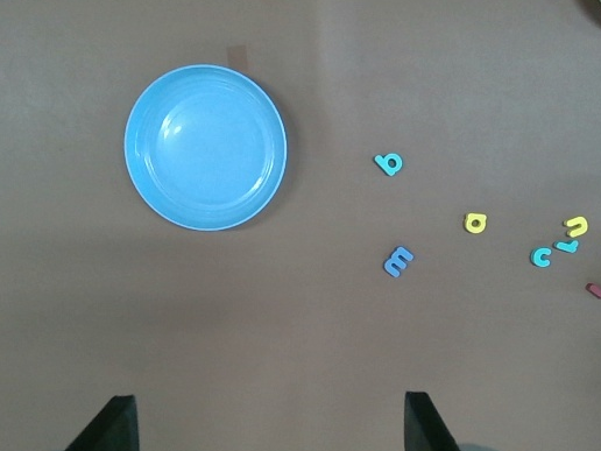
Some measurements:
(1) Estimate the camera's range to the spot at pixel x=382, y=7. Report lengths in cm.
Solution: 53.9 centimeters
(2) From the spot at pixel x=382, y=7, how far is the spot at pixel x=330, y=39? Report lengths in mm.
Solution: 72 millimeters
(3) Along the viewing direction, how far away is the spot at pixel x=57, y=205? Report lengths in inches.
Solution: 23.1 inches
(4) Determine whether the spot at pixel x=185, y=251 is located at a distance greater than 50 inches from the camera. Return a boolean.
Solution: False
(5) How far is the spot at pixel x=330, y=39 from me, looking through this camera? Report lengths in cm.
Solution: 54.6 centimeters
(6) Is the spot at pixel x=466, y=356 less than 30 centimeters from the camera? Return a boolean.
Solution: False
